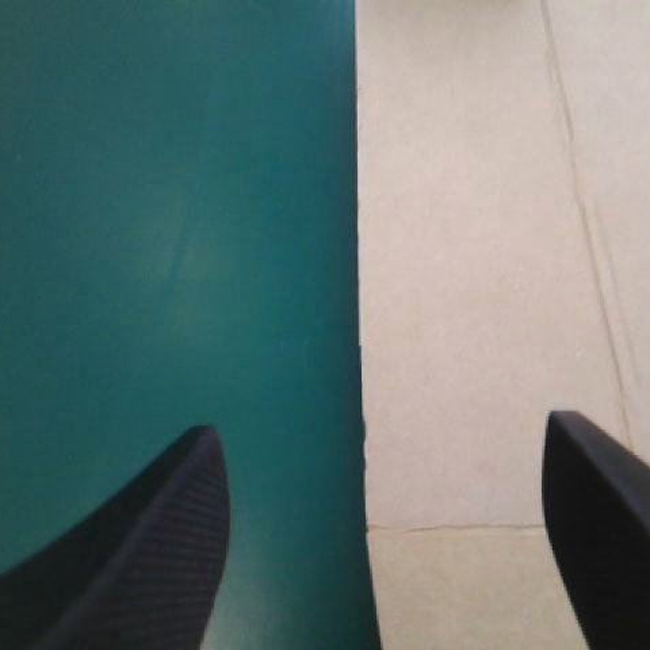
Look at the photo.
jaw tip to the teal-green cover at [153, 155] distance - 26.3 centimetres
